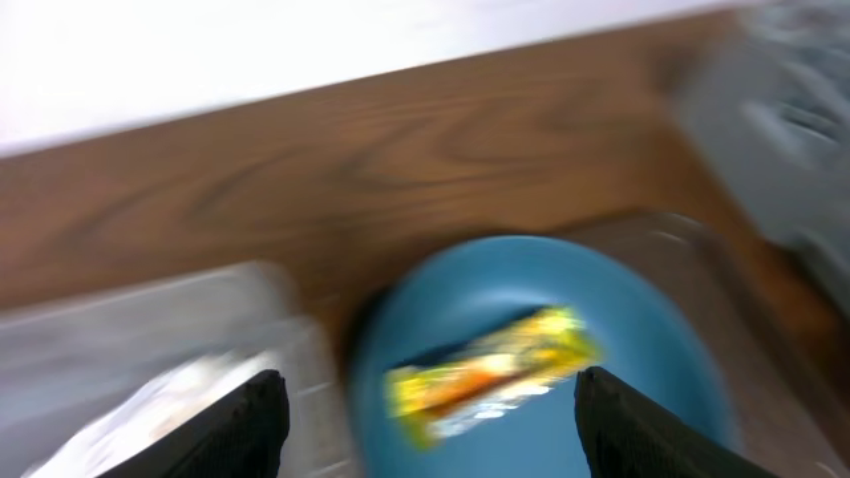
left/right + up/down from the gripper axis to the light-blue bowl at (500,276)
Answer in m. right 0.049, then down 0.079
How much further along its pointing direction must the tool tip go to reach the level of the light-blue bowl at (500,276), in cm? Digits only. 18.0
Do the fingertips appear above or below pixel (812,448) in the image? above
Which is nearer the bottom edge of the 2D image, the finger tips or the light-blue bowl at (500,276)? the finger tips
